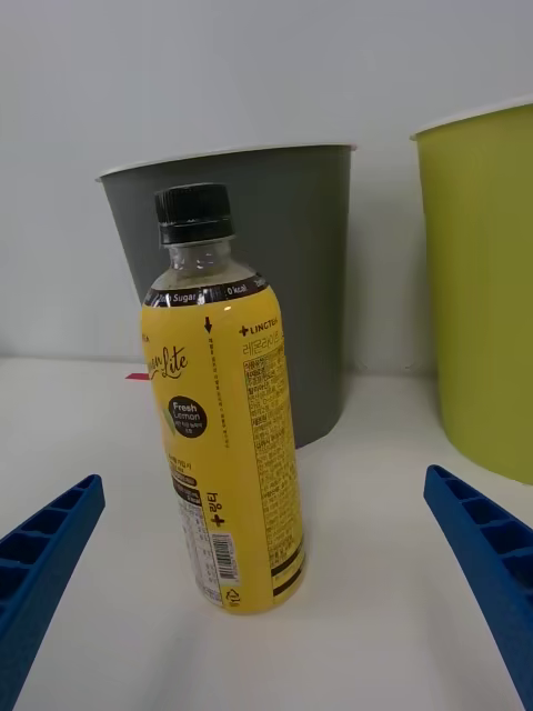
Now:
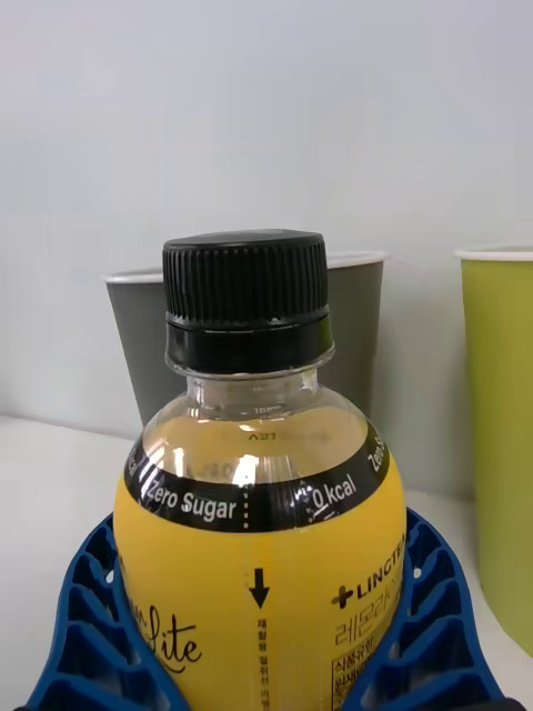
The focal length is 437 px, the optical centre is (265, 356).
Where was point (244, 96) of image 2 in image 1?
[211, 6]
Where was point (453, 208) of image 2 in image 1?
[410, 107]
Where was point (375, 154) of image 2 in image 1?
[338, 59]
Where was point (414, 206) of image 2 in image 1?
[375, 108]
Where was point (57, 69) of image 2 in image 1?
out of view
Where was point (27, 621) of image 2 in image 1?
[58, 491]
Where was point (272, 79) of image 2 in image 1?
out of view
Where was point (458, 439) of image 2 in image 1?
[423, 326]
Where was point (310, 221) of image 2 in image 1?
[281, 131]
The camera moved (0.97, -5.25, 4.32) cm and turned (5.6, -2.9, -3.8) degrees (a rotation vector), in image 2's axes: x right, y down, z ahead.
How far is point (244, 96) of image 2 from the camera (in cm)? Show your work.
Match in image 1: (211, 6)
Lens distortion: too large to triangulate
Depth ≈ 38.0 cm
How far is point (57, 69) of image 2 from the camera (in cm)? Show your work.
Match in image 1: out of view, so can't triangulate
Depth ≈ 44.5 cm
